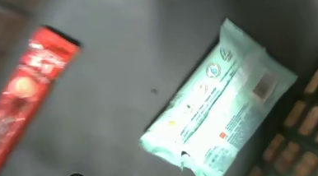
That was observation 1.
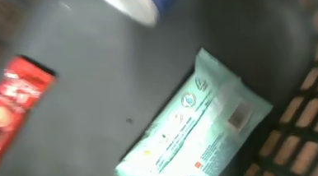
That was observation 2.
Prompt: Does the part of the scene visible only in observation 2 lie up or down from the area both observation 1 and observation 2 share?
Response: Up.

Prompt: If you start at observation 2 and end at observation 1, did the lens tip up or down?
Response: Down.

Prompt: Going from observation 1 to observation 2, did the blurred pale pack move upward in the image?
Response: No.

